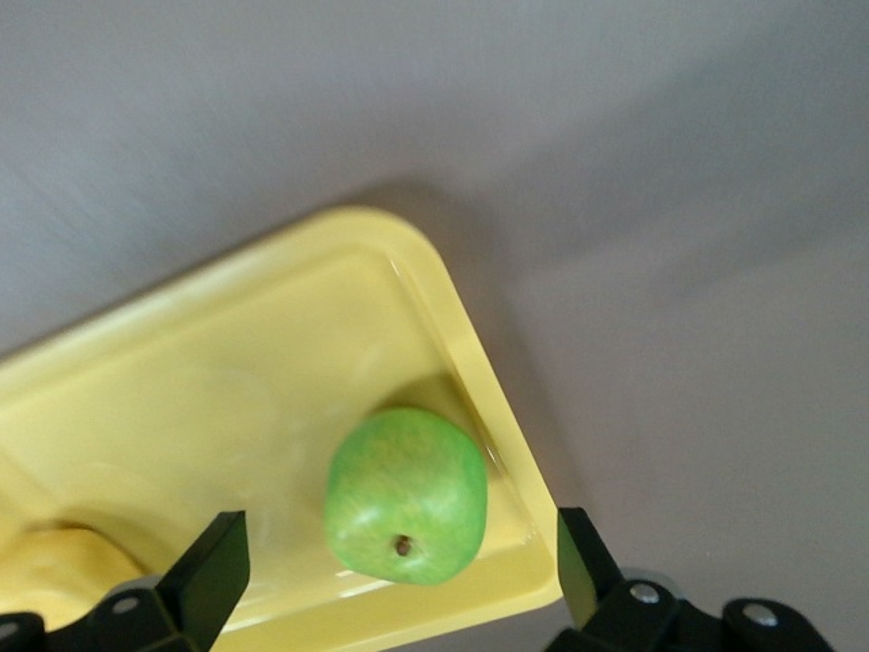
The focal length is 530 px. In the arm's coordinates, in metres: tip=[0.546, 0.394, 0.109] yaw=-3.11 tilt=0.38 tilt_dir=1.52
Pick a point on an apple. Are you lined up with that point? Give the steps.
Apple: pixel (408, 496)
Spot straight below the gripper: (419, 349)
Offset right in the image ≈ -0.003 m
Offset up in the image ≈ -0.037 m
Image right, in the arm's axes = (cos(yaw), sin(yaw)) = (cos(-3.11), sin(-3.11)) = (-1.000, -0.032)
Image up, in the arm's axes = (-sin(yaw), cos(yaw)) = (0.032, -1.000)
Move = offset right * image right + offset up * image up = -0.003 * (-1.000, -0.032) + (-0.037) * (0.032, -1.000) = (0.002, 0.037) m
Goal = tip + move = (0.546, 0.394) + (0.002, 0.037) = (0.548, 0.431) m
Distance to move = sqrt(0.002^2 + 0.037^2) = 0.037 m
Lined up (within 0.02 m)? 0.037 >= 0.02, so no
